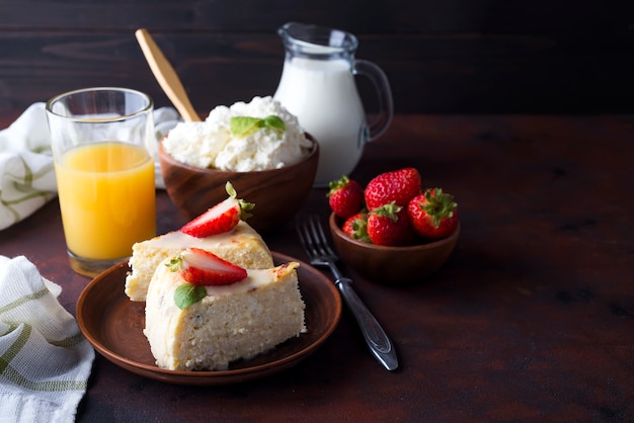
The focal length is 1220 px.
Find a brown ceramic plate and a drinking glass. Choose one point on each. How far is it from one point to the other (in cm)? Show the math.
Brown ceramic plate: pixel (134, 346), depth ≈ 78.9 cm
Drinking glass: pixel (104, 172), depth ≈ 86.9 cm
Gap in the image plane ≈ 12.0 cm
Depth gap = 86.9 - 78.9 = 8.0 cm
Total distance = √(gap in the image plane² + depth gap²) = √(12.0² + 8.0²) = 14.4 cm
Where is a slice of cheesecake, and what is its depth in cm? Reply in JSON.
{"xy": [223, 318], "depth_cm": 75.8}
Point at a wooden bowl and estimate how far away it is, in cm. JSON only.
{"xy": [248, 187], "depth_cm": 91.1}
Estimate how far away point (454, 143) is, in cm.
115.0
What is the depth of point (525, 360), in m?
0.792
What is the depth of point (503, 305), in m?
0.856
